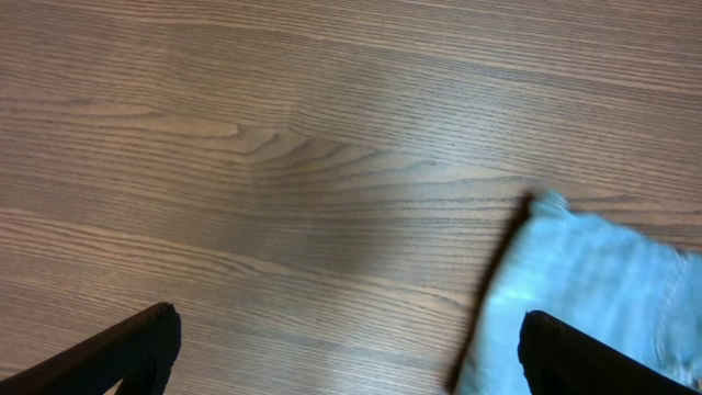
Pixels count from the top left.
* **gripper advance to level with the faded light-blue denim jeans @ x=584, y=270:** 19.2 centimeters.
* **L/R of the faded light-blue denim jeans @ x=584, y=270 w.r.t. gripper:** Right.
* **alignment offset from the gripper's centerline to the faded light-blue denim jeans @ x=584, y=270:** 21.3 centimeters to the right, 13.0 centimeters down.
